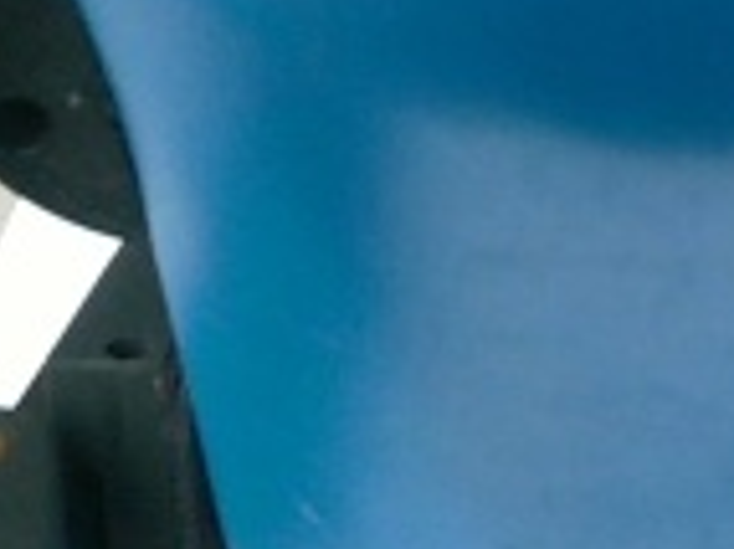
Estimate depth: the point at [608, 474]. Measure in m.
0.06 m

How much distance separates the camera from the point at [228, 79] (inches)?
2 in

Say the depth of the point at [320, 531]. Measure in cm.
7 cm

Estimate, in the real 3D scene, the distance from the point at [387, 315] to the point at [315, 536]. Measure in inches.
1 in

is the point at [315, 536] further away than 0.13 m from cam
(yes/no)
no

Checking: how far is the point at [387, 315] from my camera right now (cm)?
5 cm

